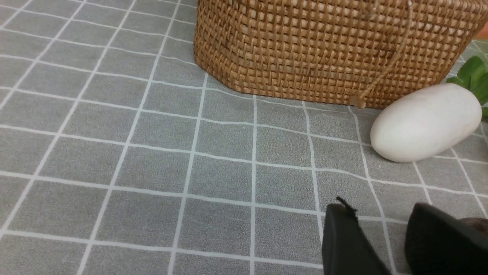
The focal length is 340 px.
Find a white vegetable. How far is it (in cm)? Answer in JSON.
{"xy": [425, 122], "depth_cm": 27.8}
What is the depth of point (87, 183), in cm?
22.8
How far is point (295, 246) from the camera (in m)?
0.228
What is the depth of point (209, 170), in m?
0.256
